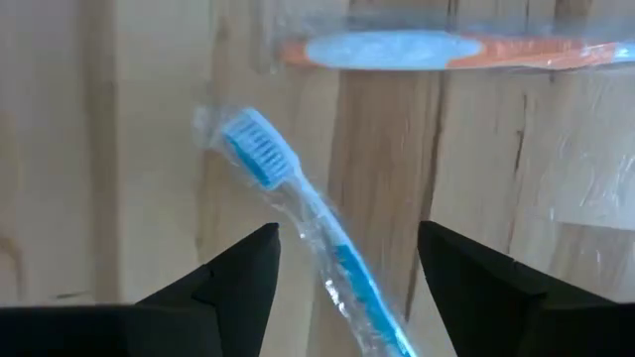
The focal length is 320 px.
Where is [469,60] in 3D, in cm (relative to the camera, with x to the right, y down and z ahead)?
(5.4, -4.3, 11.9)

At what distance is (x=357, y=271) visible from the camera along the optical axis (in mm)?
133

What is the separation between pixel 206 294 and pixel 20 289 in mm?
142

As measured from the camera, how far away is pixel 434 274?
0.094m

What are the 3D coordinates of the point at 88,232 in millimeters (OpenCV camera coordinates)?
(-100, 23, 136)

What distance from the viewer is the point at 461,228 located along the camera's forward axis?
13.3cm

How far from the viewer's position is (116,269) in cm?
13.9

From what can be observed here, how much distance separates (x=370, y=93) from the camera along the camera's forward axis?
0.122m

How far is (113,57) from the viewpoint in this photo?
12.1 centimetres

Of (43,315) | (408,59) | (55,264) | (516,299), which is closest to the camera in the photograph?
(43,315)

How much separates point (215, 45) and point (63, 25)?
0.189 ft

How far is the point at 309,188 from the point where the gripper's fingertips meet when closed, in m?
0.030

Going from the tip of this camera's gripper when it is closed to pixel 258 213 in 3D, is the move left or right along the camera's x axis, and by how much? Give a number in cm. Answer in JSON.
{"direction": "left", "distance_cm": 3.7}

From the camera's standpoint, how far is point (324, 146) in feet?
0.415

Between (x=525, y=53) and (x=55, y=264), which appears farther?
(x=55, y=264)

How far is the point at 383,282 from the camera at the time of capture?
0.138 metres

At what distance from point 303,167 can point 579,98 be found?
109 mm

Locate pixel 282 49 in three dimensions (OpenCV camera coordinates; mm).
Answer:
(-15, -48, 119)

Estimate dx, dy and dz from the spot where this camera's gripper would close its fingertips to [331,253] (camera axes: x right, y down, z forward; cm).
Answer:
(-0.7, 1.2, 2.3)

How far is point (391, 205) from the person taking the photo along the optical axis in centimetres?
13.1

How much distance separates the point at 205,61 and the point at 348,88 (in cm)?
5.5

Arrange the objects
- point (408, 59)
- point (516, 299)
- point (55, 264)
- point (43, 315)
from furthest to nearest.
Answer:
point (55, 264), point (408, 59), point (516, 299), point (43, 315)

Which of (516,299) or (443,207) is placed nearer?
(516,299)

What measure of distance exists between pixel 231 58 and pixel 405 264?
0.108 meters

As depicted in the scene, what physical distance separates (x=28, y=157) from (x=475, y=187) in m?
0.182

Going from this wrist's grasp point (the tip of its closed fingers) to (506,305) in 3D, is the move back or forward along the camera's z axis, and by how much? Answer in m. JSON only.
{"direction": "back", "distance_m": 0.045}

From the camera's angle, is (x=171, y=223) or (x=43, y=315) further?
(x=171, y=223)
